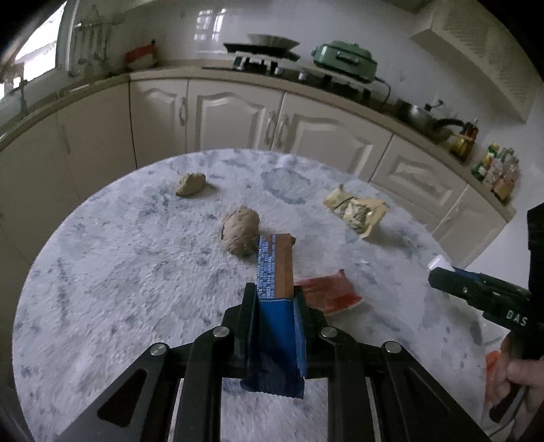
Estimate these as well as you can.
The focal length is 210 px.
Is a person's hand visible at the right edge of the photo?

Yes, it is

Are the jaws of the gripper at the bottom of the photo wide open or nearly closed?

Nearly closed

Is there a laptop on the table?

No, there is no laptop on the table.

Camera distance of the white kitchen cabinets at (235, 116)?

The white kitchen cabinets at (235, 116) sit 732 mm from the camera.

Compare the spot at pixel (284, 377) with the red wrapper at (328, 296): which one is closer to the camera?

Of the spot at pixel (284, 377) and the red wrapper at (328, 296), nearest the camera position is the spot at pixel (284, 377).

